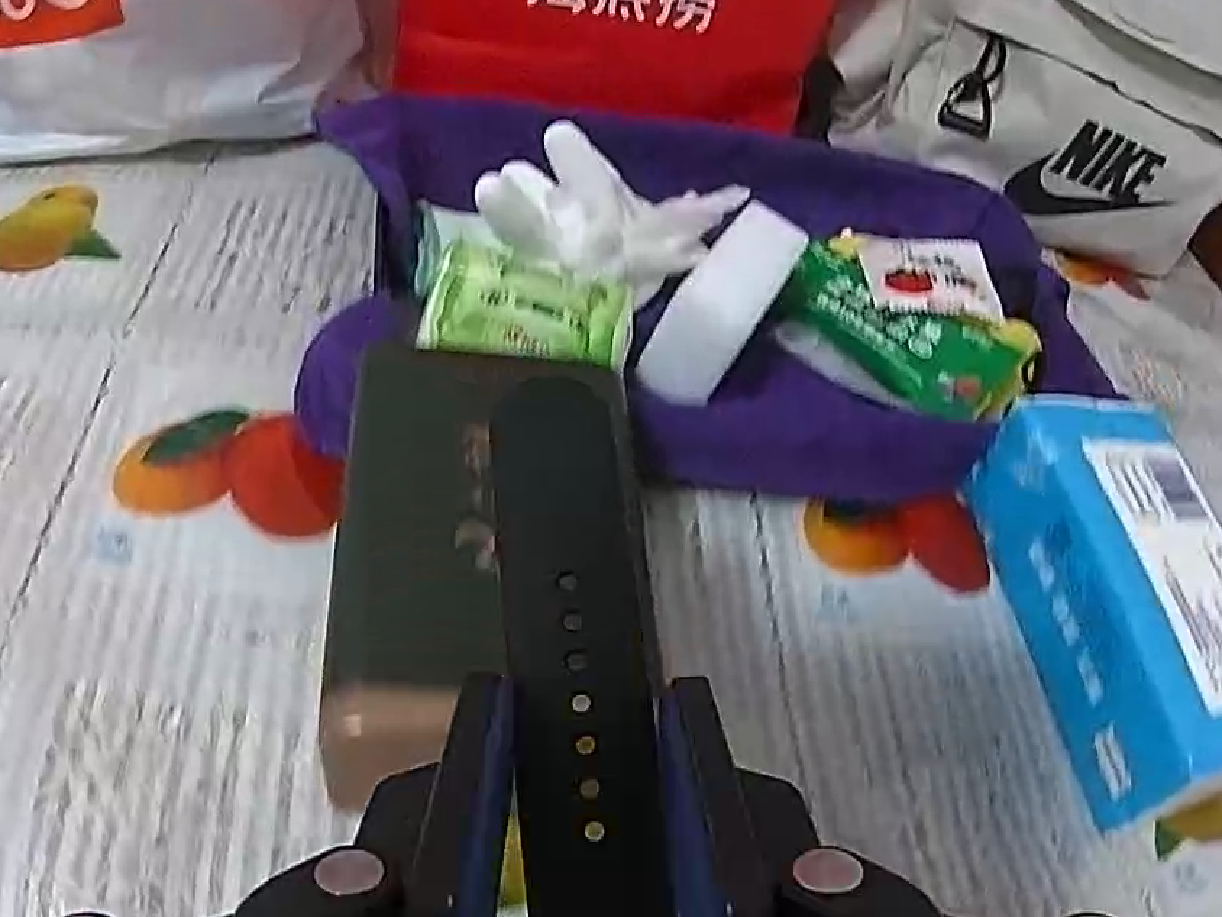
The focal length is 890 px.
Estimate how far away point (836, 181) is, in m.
0.459
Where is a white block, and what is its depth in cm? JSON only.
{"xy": [721, 312], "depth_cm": 30.6}
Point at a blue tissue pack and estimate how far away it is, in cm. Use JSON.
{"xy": [1134, 616], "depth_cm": 24.9}
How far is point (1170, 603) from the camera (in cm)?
25.3
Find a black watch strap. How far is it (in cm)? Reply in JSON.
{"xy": [576, 543], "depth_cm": 13.7}
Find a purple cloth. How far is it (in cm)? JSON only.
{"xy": [830, 442], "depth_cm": 30.7}
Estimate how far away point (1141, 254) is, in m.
0.518
